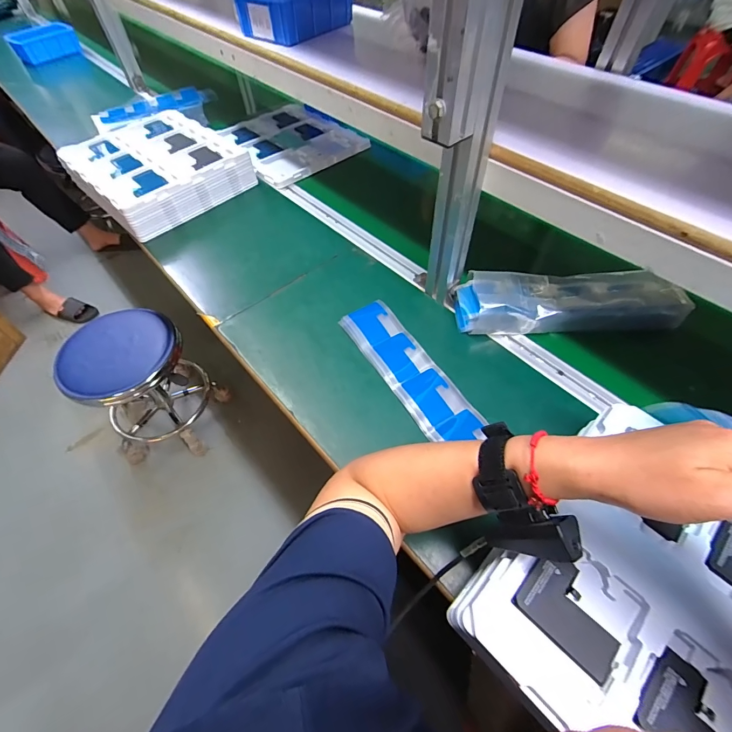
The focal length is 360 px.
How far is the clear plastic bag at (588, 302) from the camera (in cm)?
55.4
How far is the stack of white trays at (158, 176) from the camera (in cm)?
78.7
